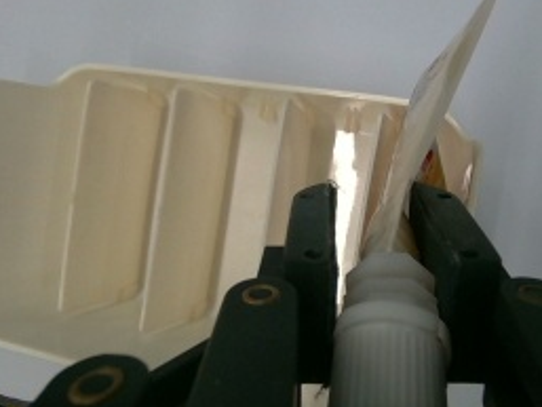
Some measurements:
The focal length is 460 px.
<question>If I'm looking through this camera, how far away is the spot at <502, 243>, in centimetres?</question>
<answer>Estimated at 23.7 centimetres.</answer>
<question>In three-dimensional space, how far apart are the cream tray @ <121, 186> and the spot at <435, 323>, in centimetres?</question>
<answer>Somewhere around 23.6 centimetres.</answer>
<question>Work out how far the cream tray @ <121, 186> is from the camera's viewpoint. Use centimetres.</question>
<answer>It's roughly 27.9 centimetres from the lens.</answer>
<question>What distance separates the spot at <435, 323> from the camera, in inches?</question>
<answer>Somewhere near 2.9 inches.</answer>
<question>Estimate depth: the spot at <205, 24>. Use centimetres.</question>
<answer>29.1 centimetres or so.</answer>
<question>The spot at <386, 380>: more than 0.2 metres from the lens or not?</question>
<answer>nope</answer>
